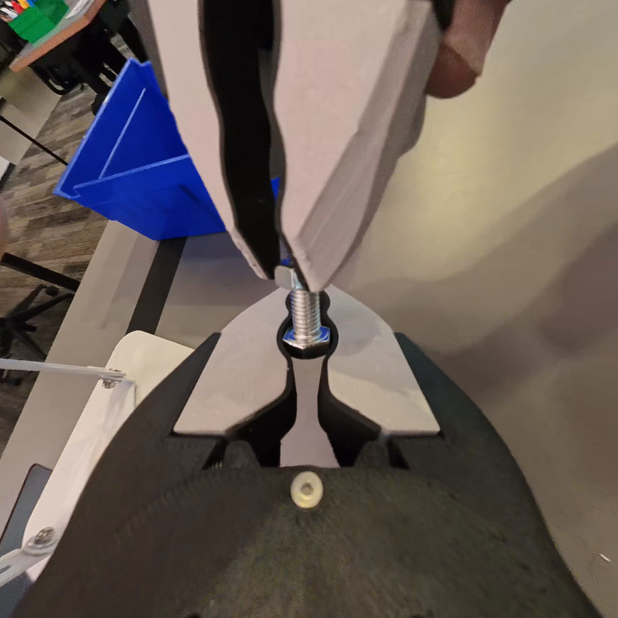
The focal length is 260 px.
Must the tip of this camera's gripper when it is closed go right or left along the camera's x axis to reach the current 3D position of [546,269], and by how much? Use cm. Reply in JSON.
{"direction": "right", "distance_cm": 15.8}

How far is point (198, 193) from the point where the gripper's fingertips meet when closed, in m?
0.162

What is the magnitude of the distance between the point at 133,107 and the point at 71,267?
2173 mm

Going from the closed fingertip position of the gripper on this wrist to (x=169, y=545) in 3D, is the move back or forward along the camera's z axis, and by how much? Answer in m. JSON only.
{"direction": "back", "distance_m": 0.100}

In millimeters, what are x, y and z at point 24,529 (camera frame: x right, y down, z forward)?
(-278, 215, 254)

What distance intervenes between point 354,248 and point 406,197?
198 mm

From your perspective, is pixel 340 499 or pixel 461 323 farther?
pixel 461 323

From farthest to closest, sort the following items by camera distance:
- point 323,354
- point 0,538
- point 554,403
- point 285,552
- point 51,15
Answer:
point 51,15
point 0,538
point 554,403
point 323,354
point 285,552

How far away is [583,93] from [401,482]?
32.3 centimetres

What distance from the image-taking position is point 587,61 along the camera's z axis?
213 millimetres

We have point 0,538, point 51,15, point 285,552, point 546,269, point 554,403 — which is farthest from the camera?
point 51,15

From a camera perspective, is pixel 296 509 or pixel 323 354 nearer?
pixel 296 509

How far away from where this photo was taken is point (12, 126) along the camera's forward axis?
6.588 feet

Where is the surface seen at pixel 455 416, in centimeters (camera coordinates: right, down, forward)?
(3.7, 2.7, 6.6)

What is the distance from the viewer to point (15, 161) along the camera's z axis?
331.0cm

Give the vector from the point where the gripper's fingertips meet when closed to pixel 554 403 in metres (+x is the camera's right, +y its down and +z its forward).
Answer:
(0.139, 0.065, 0.005)

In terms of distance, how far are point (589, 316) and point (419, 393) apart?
0.161 metres

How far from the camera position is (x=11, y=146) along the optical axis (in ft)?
11.138

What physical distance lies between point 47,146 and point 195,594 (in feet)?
15.855

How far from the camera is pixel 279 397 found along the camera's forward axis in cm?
7.0

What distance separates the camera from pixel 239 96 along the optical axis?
0.064 meters

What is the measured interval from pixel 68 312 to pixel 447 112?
51.6cm

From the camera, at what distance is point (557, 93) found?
0.698 ft

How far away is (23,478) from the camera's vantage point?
279 mm

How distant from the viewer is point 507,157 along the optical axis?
208mm

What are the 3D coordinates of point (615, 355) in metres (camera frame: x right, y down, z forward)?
(0.171, 0.026, 0.145)

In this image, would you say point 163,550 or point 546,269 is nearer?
point 163,550
